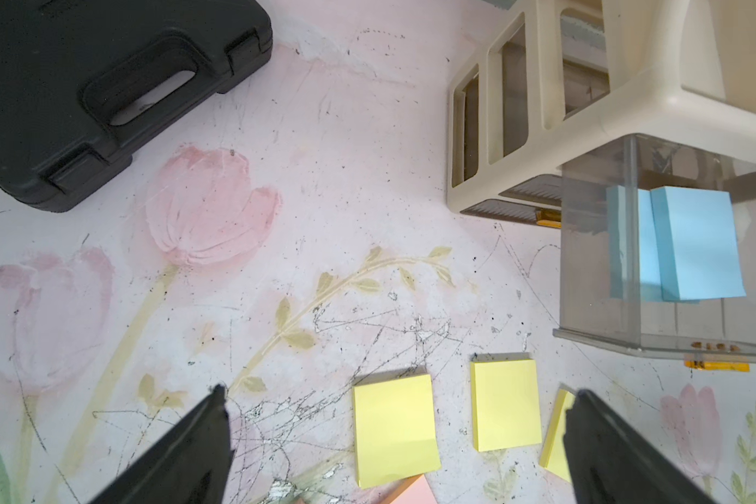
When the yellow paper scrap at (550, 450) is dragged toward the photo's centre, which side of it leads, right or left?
left

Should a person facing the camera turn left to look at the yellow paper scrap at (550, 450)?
yes

